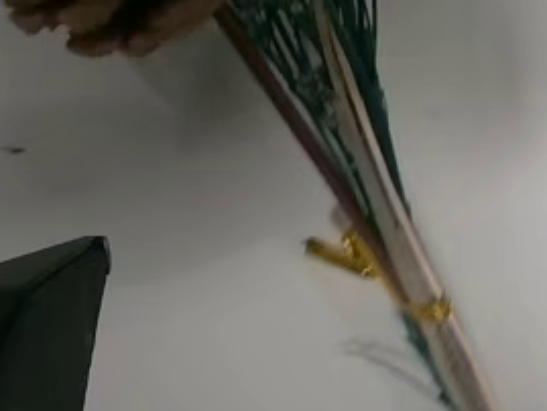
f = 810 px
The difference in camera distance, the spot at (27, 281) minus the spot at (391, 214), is -4.3 cm.
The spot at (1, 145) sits 11.1 cm from the camera.
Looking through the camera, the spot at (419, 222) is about 13.2 cm away.
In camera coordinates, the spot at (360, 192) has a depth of 12.3 cm.
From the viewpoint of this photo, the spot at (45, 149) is 11.3 cm away.
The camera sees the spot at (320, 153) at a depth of 12.0 cm.
